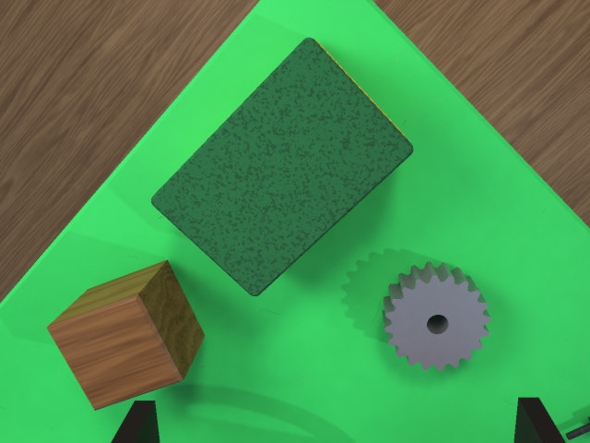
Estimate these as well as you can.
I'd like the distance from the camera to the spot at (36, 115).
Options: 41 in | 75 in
41 in
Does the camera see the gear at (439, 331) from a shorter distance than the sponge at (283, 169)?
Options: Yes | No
No
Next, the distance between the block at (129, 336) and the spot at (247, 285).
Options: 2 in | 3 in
2 in
